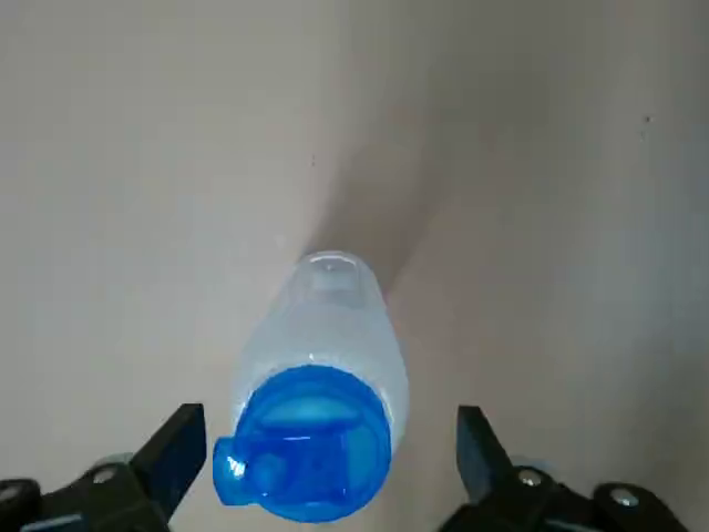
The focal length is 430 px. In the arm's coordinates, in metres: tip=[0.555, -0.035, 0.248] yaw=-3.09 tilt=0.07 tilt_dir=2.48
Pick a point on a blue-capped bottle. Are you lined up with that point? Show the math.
Blue-capped bottle: at (321, 385)
Going straight down, the gripper lands at: (333, 408)
Offset right in the image ≈ -0.005 m
Offset up in the image ≈ 0.005 m
Image right, in the arm's axes = (cos(yaw), sin(yaw)) = (cos(-3.09), sin(-3.09)) = (-0.999, -0.052)
Image up, in the arm's axes = (-sin(yaw), cos(yaw)) = (0.052, -0.999)
Move = offset right * image right + offset up * image up = -0.005 * (-0.999, -0.052) + 0.005 * (0.052, -0.999) = (0.005, -0.005) m
New position = tip + move = (0.555, -0.035) + (0.005, -0.005) = (0.560, -0.040) m
Distance to move = sqrt(0.005^2 + (-0.005)^2) = 0.007 m
Lined up (within 0.02 m)? 0.007 < 0.02, so yes
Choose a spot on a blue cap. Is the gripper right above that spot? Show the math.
Blue cap: at (306, 454)
Going straight down, the gripper lands at: (333, 408)
Offset right in the image ≈ -0.010 m
Offset up in the image ≈ -0.016 m
Image right, in the arm's axes = (cos(yaw), sin(yaw)) = (cos(-3.09), sin(-3.09)) = (-0.999, -0.052)
Image up, in the arm's axes = (-sin(yaw), cos(yaw)) = (0.052, -0.999)
Move = offset right * image right + offset up * image up = -0.010 * (-0.999, -0.052) + (-0.016) * (0.052, -0.999) = (0.009, 0.017) m
New position = tip + move = (0.555, -0.035) + (0.009, 0.017) = (0.564, -0.018) m
Distance to move = sqrt(0.009^2 + 0.017^2) = 0.019 m
Lined up (within 0.02 m)? 0.019 < 0.02, so yes
